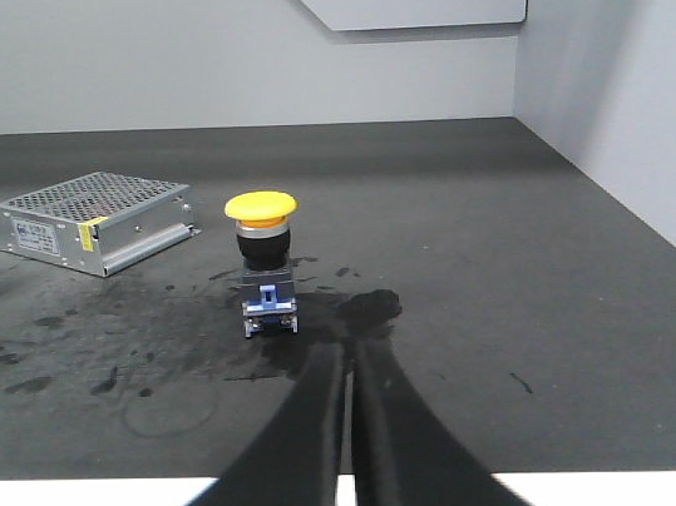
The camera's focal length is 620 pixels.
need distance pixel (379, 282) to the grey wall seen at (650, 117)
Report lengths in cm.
25.5 cm
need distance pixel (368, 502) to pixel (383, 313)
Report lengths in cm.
28.7 cm
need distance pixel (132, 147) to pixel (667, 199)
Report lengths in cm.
64.4 cm
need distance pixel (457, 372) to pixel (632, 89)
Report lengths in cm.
33.0 cm
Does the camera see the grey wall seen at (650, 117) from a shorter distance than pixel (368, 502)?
Nope
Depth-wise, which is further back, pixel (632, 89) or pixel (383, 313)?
Pixel (632, 89)
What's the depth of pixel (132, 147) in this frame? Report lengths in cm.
82.8 cm
